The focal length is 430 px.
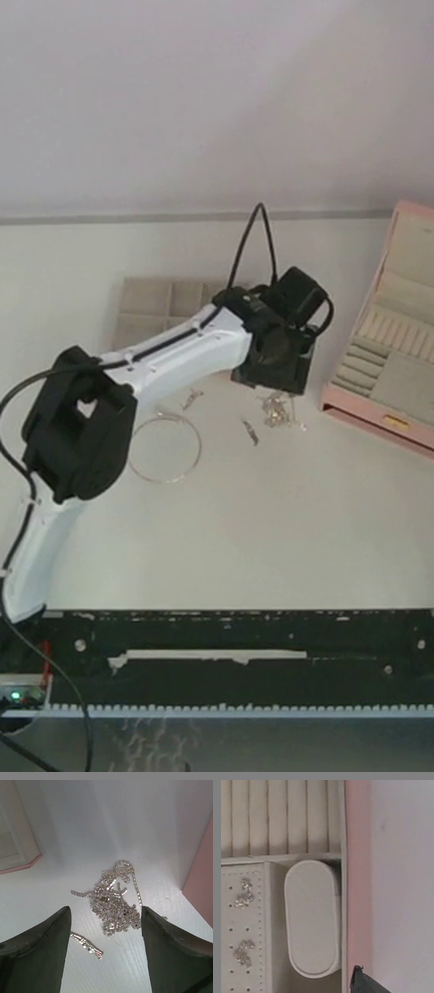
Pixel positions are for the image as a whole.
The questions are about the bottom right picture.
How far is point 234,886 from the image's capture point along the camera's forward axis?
28.7cm

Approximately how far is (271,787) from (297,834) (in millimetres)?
37

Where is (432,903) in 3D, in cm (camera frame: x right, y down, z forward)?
(7.5, 1.4, 32.8)

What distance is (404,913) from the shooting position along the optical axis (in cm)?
33.3

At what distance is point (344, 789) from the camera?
0.267 m

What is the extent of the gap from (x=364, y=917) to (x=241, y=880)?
0.285 ft

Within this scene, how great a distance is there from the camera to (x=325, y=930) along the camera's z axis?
0.850 feet

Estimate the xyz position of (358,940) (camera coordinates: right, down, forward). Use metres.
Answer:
(0.019, 0.035, 0.277)

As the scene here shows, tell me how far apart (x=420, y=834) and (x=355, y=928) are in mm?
100

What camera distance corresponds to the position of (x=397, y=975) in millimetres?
332

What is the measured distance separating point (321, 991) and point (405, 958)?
83 mm

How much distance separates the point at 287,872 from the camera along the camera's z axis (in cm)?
28.5

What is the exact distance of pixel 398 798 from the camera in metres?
0.339

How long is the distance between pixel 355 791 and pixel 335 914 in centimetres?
8.1

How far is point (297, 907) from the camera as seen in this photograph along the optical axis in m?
0.264

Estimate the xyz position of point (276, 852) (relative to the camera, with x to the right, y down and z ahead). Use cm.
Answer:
(-3.4, -2.2, 28.6)

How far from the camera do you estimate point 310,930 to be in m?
0.262
